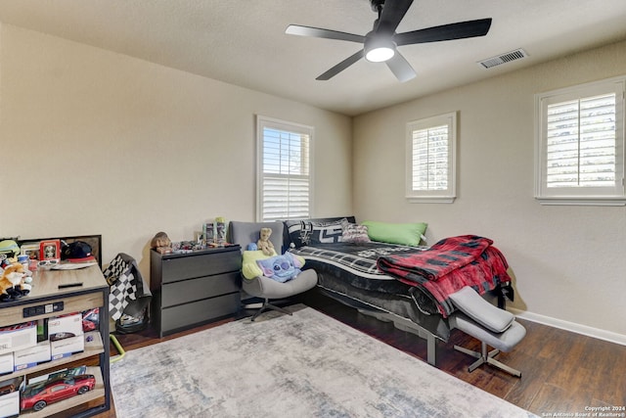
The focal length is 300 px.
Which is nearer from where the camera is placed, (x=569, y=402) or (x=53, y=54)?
(x=569, y=402)

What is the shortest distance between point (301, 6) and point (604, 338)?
379 centimetres

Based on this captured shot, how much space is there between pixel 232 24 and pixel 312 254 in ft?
7.72

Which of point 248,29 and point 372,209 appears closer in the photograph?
point 248,29

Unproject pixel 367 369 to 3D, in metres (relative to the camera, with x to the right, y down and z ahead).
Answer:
(0.39, 1.16, 2.16)

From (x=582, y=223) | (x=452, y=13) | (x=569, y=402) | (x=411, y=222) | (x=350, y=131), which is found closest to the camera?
(x=569, y=402)

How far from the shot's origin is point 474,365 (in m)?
2.16

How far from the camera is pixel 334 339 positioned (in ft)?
8.63

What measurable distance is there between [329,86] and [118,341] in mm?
3435

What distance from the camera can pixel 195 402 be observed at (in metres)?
1.81

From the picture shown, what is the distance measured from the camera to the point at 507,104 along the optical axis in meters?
3.26

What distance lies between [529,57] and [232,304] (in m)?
3.82

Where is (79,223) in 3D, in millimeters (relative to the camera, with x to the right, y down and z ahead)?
(-2113, 133, 2695)

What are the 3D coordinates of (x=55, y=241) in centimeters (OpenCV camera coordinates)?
(-201, 25, 233)

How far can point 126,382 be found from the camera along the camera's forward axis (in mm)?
2002

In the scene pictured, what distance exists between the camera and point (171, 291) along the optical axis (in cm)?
271

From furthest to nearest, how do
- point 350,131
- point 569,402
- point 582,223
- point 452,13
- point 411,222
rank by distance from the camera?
point 350,131 > point 411,222 > point 582,223 > point 452,13 > point 569,402

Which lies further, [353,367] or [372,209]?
[372,209]

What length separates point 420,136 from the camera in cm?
408

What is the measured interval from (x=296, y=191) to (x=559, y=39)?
10.3 feet

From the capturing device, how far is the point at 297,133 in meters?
4.26

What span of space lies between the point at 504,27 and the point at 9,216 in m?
4.27

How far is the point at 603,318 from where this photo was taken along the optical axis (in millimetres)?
2701
